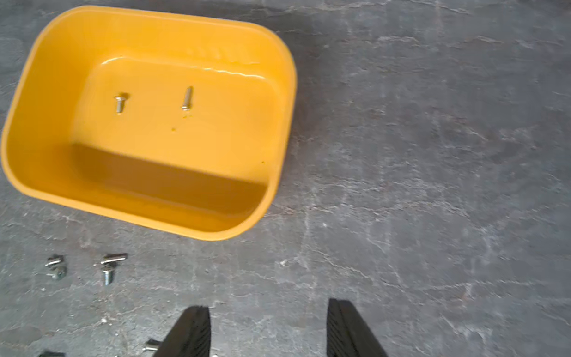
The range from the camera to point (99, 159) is 311 mm.
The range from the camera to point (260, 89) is 304 mm.
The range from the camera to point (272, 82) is 299 mm.
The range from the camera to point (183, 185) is 299 mm.
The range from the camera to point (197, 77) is 313 mm.
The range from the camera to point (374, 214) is 283 mm.
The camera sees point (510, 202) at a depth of 275 mm.
